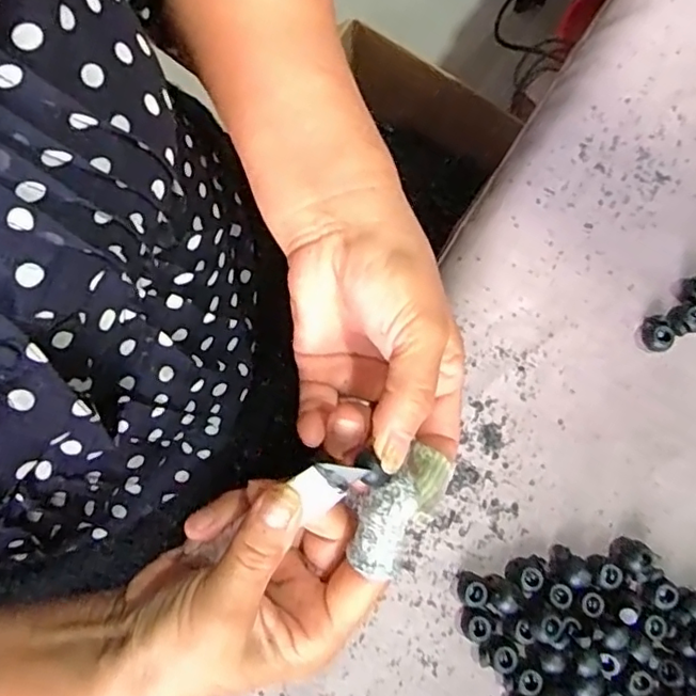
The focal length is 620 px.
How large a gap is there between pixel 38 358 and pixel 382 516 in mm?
139

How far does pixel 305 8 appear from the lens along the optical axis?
27.6cm

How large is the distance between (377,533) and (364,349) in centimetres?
8.5

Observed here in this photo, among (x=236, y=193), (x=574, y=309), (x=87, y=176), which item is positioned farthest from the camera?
(x=236, y=193)

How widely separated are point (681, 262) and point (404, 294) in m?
0.20

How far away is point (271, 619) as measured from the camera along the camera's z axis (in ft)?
0.83

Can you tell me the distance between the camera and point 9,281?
7.83 inches

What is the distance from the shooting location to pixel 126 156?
22.0cm

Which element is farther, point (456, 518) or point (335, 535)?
point (456, 518)

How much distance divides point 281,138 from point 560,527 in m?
0.24

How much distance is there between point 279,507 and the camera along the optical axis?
240 mm

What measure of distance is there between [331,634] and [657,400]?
21.6 centimetres

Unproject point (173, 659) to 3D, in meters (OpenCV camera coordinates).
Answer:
(-0.068, 0.120, 0.239)

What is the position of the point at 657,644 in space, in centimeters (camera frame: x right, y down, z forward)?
(15.3, 14.6, 30.4)

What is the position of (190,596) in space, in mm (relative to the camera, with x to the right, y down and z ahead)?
(-62, 97, 241)

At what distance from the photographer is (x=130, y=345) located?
0.947 ft

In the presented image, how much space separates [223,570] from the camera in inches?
9.38

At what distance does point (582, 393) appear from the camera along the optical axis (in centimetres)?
33.8

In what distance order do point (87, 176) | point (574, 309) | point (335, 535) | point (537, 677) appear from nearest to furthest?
point (87, 176)
point (335, 535)
point (537, 677)
point (574, 309)

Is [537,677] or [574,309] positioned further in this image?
[574,309]

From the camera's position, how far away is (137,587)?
27.2 cm

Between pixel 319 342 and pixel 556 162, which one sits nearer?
pixel 319 342

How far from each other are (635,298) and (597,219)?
5.0cm
